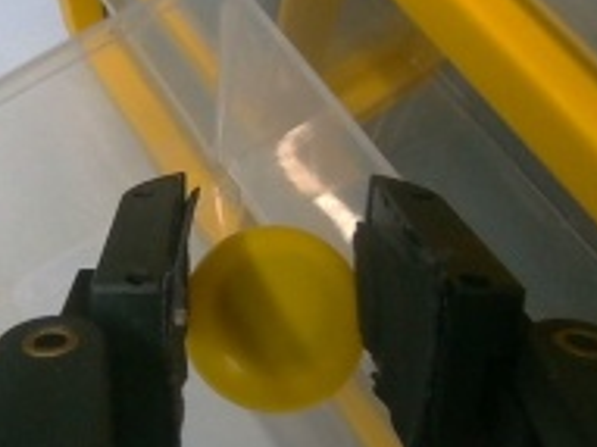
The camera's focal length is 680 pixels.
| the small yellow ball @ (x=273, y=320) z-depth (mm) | 86 |
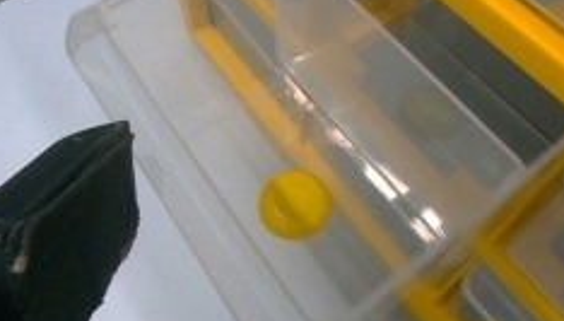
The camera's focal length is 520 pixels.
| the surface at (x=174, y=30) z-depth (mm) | 184 |
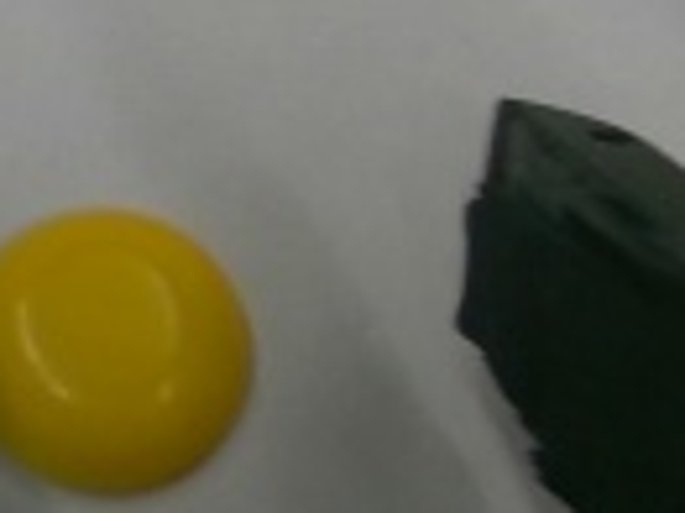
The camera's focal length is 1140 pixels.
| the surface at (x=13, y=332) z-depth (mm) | 108 |
